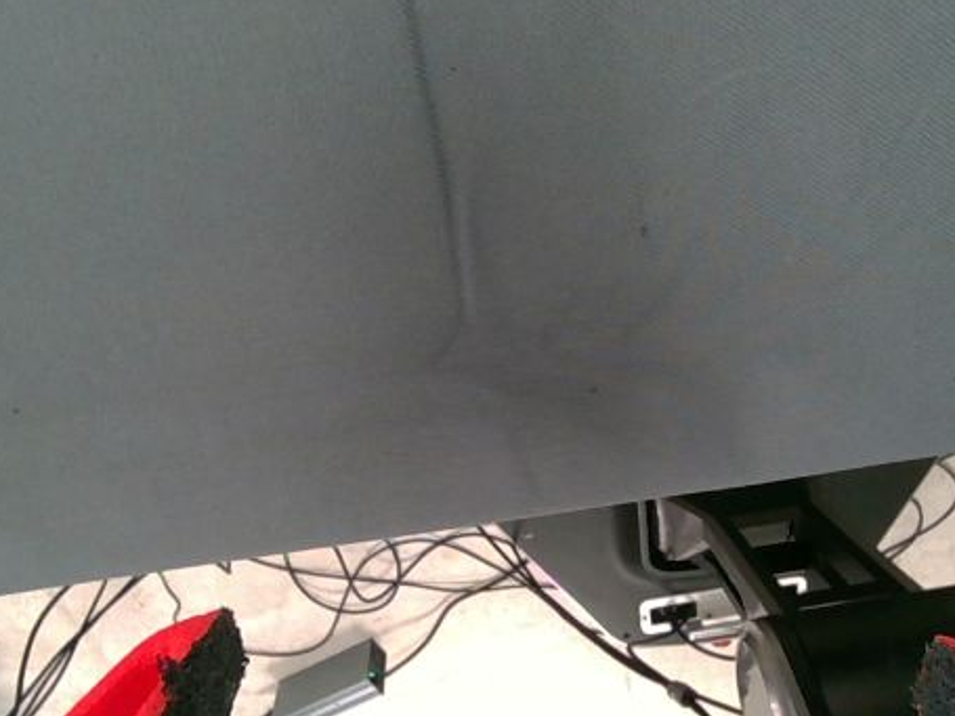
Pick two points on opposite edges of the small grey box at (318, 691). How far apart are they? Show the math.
True span ≈ 22.4 cm
Edges: (271, 713), (384, 662)
Span in the image = √((384 - 271)² + (713 - 662)²) = 124 px
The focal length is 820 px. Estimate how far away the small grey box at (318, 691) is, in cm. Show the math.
Depth = focal length · true span / span in the image = 820 · 22.4 / 124 = 148.1 cm
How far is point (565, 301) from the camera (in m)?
0.214
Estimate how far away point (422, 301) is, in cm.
21.1
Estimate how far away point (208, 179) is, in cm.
19.1
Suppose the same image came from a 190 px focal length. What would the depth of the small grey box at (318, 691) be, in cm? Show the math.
Depth = focal length · true span / span in the image = 190 · 22.4 / 124 = 34.3 cm
